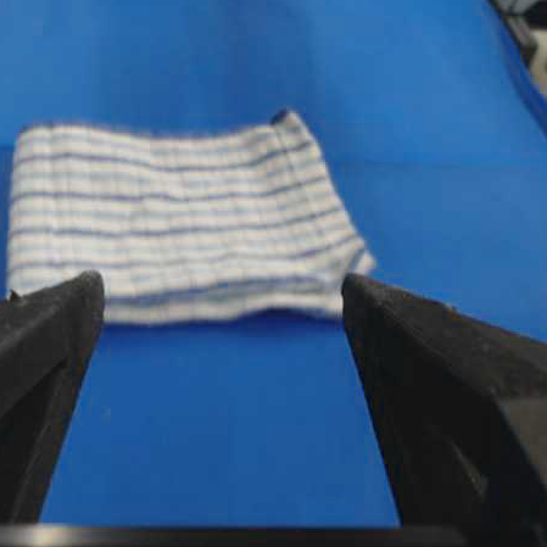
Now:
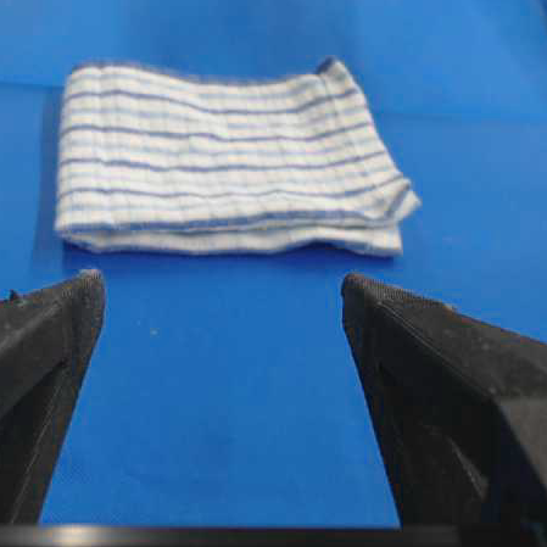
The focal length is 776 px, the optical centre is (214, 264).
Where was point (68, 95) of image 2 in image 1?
[18, 159]
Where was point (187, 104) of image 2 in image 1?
[139, 163]
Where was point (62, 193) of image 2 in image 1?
[13, 266]
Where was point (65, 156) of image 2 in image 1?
[15, 226]
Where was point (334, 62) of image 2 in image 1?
[288, 114]
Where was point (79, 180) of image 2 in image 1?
[29, 253]
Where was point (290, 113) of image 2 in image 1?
[245, 168]
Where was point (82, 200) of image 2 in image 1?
[32, 274]
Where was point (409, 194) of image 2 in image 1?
[365, 255]
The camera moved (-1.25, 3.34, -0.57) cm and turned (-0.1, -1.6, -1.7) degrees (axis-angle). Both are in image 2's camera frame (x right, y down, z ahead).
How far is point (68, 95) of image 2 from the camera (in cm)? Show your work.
Match in image 1: (18, 159)
Lens distortion: small
Without the rotation = (18, 159) rotated by (0.1, 1.6, 1.7) degrees = (44, 153)
Shift in y = 153 - 95 = 58 px
Pixels from centre = 153 - 264 = -111 px
Depth = (focal length * move down - pixels from centre * move ahead) / shift = (776 * 3.34 - (-111) * (-0.57)) / 58 = (2591.84 - 63.27) / 58 = 2528.57 / 58 = 43.6 cm
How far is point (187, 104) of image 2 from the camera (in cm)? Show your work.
Match in image 1: (139, 163)
Lens distortion: small
Without the rotation = (139, 163) rotated by (0.1, 1.6, 1.7) degrees = (164, 160)
Shift in y = 160 - 104 = 56 px
Pixels from centre = 160 - 264 = -104 px
Depth = (focal length * move down - pixels from centre * move ahead) / shift = (776 * 3.34 - (-104) * (-0.57)) / 56 = (2591.84 - 59.28) / 56 = 2532.56 / 56 = 45.2 cm
